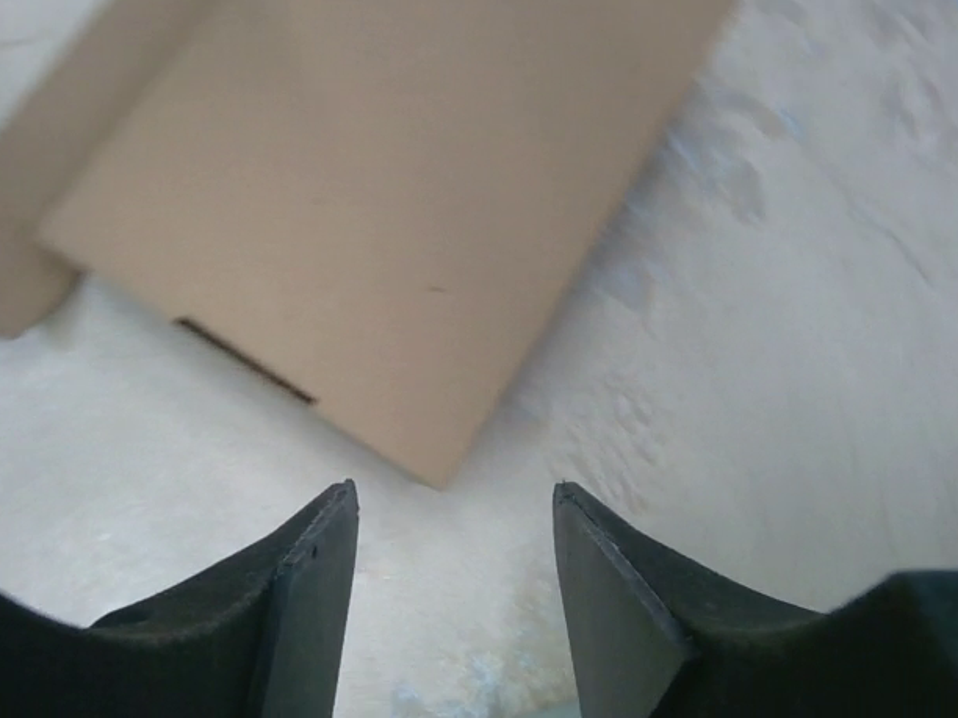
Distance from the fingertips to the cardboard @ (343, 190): 6.2 inches.
